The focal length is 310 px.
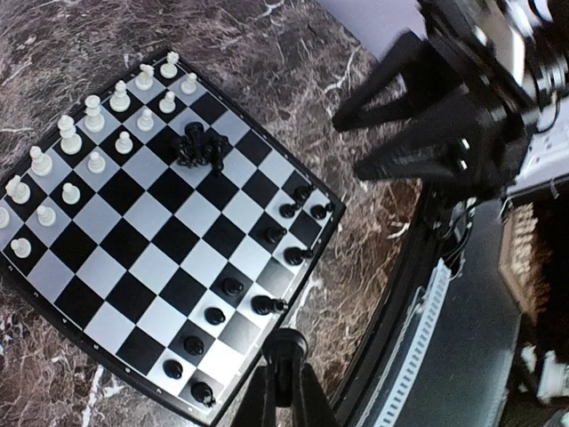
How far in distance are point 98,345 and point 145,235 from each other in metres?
0.102

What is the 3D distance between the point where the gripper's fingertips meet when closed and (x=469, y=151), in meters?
0.143

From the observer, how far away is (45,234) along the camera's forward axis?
20.0cm

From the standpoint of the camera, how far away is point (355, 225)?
0.373 metres

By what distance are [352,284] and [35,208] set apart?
1.113 ft

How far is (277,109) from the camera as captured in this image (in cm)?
36.2

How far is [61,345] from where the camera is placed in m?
0.197

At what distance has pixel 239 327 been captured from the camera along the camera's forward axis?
0.850 ft

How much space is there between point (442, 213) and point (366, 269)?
205 mm

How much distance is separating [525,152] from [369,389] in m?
0.318

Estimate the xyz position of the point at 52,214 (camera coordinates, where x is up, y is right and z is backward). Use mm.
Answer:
(0, -182, -203)

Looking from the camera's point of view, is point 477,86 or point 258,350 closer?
point 477,86

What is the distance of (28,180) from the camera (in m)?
0.200

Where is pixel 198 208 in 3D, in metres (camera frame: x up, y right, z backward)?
(0.006, -0.070, -0.269)

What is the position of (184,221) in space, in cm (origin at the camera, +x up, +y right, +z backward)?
(-0.6, -8.1, -26.1)

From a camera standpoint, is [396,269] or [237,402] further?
[396,269]

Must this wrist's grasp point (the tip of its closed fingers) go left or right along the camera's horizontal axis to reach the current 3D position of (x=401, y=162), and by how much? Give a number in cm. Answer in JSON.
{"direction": "right", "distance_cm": 6.8}

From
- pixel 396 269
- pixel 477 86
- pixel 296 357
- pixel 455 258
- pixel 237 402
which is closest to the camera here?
pixel 296 357

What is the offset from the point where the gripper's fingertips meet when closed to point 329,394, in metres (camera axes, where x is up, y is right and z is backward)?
(-0.147, 0.057, -0.206)

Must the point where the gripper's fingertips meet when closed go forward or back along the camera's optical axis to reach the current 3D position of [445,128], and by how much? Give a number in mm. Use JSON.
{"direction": "forward", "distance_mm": 36}

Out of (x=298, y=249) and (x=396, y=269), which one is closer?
(x=298, y=249)

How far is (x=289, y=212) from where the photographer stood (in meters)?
0.305

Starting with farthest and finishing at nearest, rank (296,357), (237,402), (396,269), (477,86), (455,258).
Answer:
(455,258)
(396,269)
(237,402)
(477,86)
(296,357)

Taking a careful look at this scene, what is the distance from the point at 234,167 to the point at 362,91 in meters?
0.158

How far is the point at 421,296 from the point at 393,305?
6.4cm

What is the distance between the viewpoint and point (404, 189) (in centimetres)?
44.2

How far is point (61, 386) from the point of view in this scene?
18.6 cm
